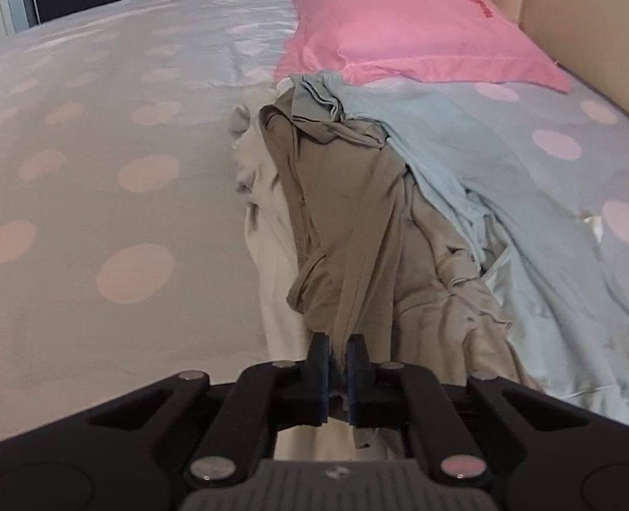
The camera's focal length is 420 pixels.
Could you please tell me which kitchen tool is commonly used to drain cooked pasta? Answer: A colander.
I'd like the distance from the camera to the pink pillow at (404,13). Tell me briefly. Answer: About 57.5 cm.
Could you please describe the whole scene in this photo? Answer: A black gripper reaches over a bed covered with a grey sheet patterned with pale pink dots. Between its jaws is part of a brown garment, which lies in a pile with cream and light blue clothing. A bright pink pillow rests at the far end of the pile.
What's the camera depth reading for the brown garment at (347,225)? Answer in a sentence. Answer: It's 26.7 cm away.
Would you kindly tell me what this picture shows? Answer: It shows a black two-jawed gripper at a pile of crumpled clothes on a dotted bed sheet, with a pink pillow behind them.
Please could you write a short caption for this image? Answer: A gripper handles a pile of clothes on a bed.
